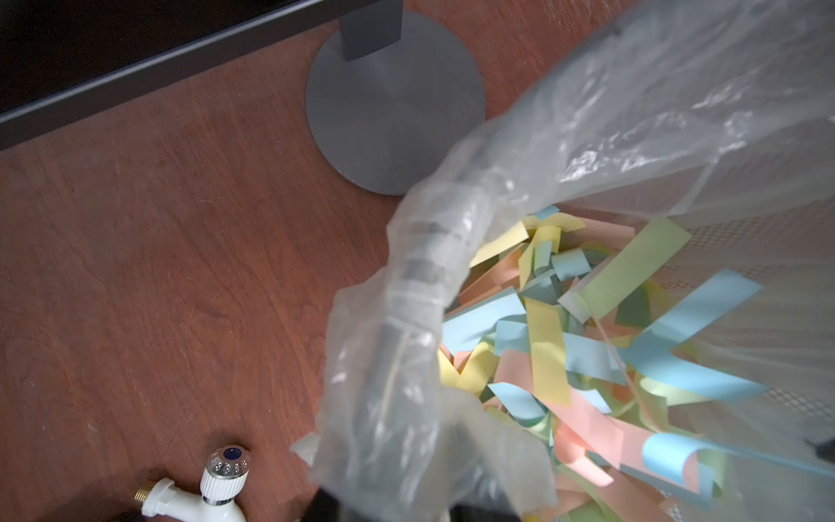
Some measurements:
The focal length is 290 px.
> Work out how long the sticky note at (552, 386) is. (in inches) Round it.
I'd put the sticky note at (552, 386) at 2 inches.
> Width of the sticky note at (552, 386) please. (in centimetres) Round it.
I'd estimate 2 centimetres.
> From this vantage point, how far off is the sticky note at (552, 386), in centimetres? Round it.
The camera is 15 centimetres from the sticky note at (552, 386).
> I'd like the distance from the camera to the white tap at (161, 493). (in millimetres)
I'd estimate 264 millimetres.
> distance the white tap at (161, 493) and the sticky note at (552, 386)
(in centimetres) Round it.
Best guess: 35 centimetres.
